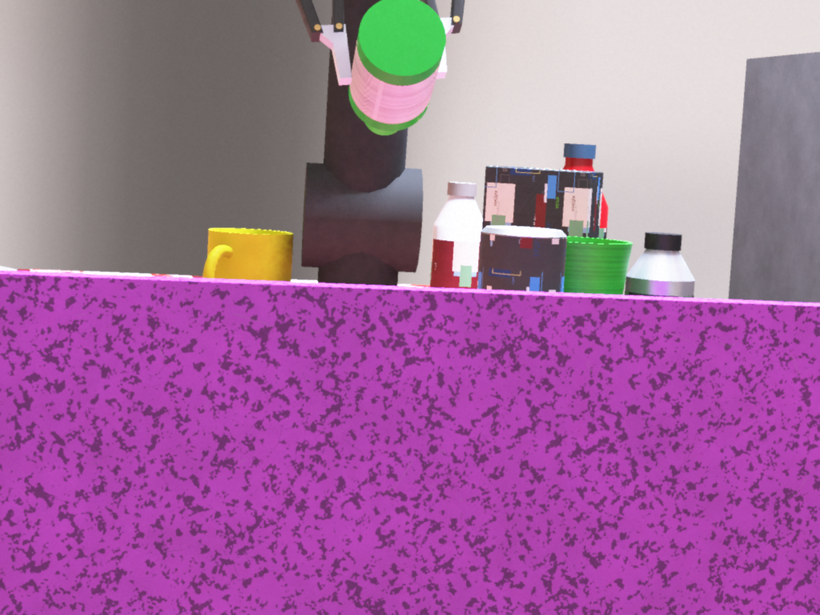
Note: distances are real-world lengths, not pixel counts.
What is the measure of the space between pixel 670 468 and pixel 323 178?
0.632 m

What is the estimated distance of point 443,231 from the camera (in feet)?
5.545

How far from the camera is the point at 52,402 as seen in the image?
2.742ft

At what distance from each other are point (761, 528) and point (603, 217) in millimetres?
667

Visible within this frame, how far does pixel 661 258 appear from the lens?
135.1 centimetres

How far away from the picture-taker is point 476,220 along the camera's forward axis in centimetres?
169.3

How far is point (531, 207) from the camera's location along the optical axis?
57.40 inches

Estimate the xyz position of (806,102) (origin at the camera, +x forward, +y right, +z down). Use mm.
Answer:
(2038, 486, -250)

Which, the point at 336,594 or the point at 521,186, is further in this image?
the point at 521,186

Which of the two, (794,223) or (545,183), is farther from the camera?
(794,223)

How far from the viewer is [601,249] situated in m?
1.295

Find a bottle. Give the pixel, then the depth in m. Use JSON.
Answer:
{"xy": [395, 64], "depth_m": 1.088}

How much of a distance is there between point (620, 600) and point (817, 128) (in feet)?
4.002

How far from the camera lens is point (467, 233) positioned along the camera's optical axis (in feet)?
5.529

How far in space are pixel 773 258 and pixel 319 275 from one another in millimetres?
830

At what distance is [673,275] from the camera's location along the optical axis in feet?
4.410

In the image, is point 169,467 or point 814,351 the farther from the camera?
point 814,351

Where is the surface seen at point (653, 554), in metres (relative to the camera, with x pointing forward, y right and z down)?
(0.908, 0.132, 0.135)
